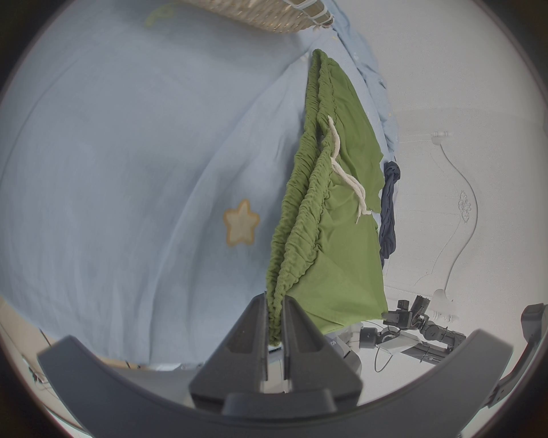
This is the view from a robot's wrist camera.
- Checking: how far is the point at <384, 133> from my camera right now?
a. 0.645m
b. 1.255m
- a
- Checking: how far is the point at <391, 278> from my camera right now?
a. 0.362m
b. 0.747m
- b
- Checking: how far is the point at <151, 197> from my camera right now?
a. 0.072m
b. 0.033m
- a
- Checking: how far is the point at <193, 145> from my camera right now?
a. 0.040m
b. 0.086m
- b
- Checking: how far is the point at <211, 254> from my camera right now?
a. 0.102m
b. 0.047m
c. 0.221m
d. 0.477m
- a
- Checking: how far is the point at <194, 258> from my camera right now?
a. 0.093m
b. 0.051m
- a
